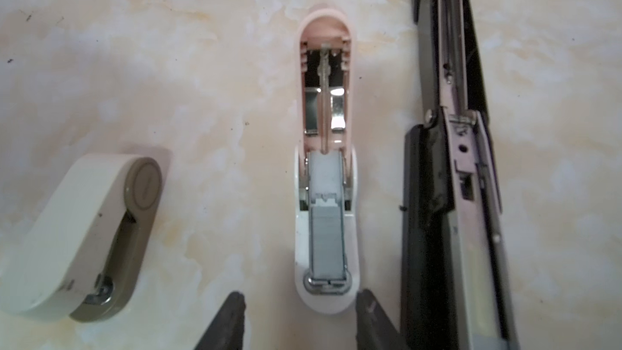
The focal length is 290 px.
Prompt: Looking at the gripper, is the small pink-and-white plastic stapler at [326, 196] off to its left or its right?
Response: right

Prompt: Looking at the gripper, is the closed cream-and-taupe stapler at [83, 236] off to its left or its right?
Response: left

Prompt: Looking at the gripper, is the long black metal stapler at [455, 150] off to its left or its right?
Response: right

Prompt: Measured only along the gripper's pointing direction, how far away from the fingertips is the closed cream-and-taupe stapler at [83, 236]? In millimetres, please. No need to be exact.
Response: 18 mm

Prompt: Find how much the small pink-and-white plastic stapler at [326, 196] is above or below the end effector axis, per the wrist camera. In millimetres, please. No need to be exact.
Response: up 12 mm

Prompt: For the hand to aim right at the closed cream-and-taupe stapler at [83, 236], up or down according to its camera?
Response: up

